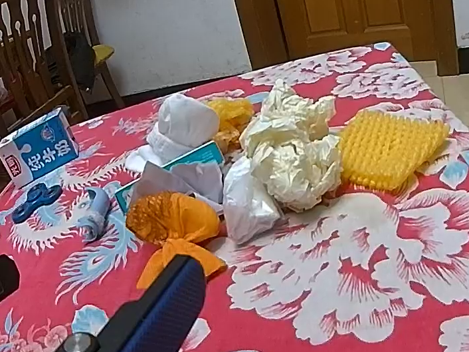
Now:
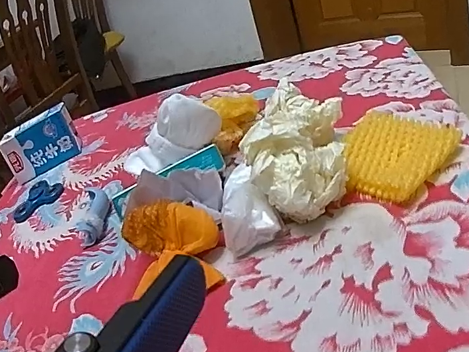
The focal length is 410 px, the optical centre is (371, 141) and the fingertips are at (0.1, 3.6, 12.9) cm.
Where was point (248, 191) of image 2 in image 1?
[248, 183]
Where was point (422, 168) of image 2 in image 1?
[412, 159]
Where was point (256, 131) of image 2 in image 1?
[255, 124]
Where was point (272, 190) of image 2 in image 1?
[272, 179]
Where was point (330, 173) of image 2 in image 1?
[326, 163]
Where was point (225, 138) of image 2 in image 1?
[222, 138]
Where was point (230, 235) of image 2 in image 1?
[232, 223]
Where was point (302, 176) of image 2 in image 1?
[300, 166]
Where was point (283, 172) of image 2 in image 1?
[282, 162]
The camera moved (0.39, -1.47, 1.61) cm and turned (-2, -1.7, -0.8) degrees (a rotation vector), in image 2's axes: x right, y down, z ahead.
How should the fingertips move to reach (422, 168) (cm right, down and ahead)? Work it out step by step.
In image 1: (412, 159)
Lens distortion: small
With the camera's turn undone = (412, 159) rotated by (2, 1.7, 0.8) degrees = (424, 145)
Parallax in y = 145 - 168 = -23 px
Pixels from centre = 145 - 141 = 4 px
Depth = (focal length × move down - pixels from centre × move ahead) / parallax = (410 × (-1.47) - 4 × 1.61) / (-23) = (-602.7 - 6.44) / (-23) = -609.14 / (-23) = 26.5 cm
Right of the camera = (x - centre x) × depth / focal length = (422 - 371) × 26.5 / 410 = 3.3 cm
Down from the camera = (y - centre y) × depth / focal length = (168 - 141) × 26.5 / 410 = 1.7 cm
From the fingertips = (right, down, depth) - fingertips = (3.3, 1.7, 26.5) - (0.1, 3.6, 12.9) = (3.2, -1.9, 13.6) cm
Between the fingers? no
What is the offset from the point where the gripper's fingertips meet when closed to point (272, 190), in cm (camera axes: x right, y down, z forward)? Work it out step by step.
In image 1: (272, 179)
Lens distortion: small
With the camera's turn undone = (272, 179) rotated by (2, 1.7, 0.8) degrees = (285, 163)
Parallax in y = 163 - 190 = -27 px
Pixels from centre = 163 - 141 = 22 px
Depth = (focal length × move down - pixels from centre × move ahead) / parallax = (410 × (-1.47) - 22 × 1.61) / (-27) = (-602.7 - 35.42) / (-27) = -638.12 / (-27) = 23.6 cm
Right of the camera = (x - centre x) × depth / focal length = (272 - 371) × 23.6 / 410 = -5.7 cm
Down from the camera = (y - centre y) × depth / focal length = (190 - 141) × 23.6 / 410 = 2.8 cm
From the fingertips = (right, down, depth) - fingertips = (-5.7, 2.8, 23.6) - (0.1, 3.6, 12.9) = (-5.8, -0.8, 10.7) cm
Between the fingers? no
